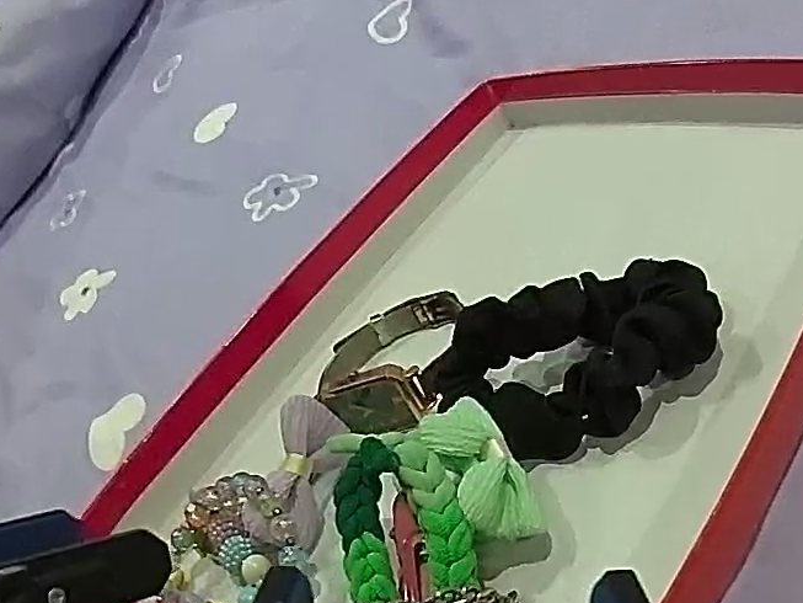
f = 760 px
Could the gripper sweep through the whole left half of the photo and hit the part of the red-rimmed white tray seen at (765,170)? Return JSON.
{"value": "no"}
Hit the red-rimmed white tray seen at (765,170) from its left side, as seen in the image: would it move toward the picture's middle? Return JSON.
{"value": "no"}
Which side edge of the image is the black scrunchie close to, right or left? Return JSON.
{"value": "right"}
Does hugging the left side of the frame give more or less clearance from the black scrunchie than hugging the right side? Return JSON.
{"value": "more"}
